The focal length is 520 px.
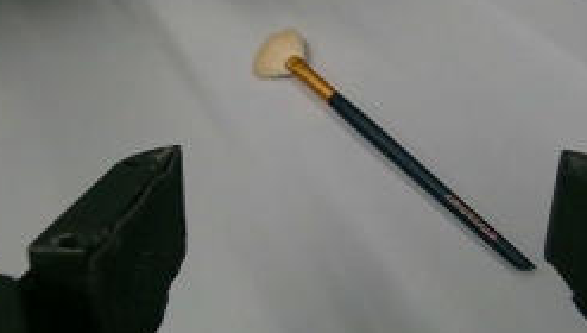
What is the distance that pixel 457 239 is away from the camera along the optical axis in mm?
187

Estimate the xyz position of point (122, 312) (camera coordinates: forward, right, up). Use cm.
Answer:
(7.3, -2.3, -2.0)

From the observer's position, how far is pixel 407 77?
0.775ft

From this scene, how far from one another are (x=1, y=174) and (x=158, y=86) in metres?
0.086

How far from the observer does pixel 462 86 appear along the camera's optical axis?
22.6 cm

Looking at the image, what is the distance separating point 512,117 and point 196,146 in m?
0.139

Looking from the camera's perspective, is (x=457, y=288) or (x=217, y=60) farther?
(x=217, y=60)

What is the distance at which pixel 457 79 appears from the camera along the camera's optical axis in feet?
0.752

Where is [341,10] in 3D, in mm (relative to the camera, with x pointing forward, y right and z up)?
(273, 26, 84)

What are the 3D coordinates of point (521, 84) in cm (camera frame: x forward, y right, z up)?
(22.0, 10.0, 3.6)

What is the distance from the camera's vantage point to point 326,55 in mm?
255

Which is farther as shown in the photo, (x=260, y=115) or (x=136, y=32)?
(x=136, y=32)

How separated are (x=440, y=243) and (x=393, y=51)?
0.340 feet

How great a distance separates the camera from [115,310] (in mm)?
71

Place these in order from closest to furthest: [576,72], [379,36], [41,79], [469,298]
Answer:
[469,298], [576,72], [379,36], [41,79]

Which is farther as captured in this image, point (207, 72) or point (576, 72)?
point (207, 72)

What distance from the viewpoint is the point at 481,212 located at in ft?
0.625

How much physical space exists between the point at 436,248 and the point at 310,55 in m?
0.120

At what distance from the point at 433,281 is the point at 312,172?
6.7cm

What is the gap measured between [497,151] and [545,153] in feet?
0.058

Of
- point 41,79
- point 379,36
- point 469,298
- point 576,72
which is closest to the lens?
point 469,298

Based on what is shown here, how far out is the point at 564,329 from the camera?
16.2 centimetres

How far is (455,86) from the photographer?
0.745ft
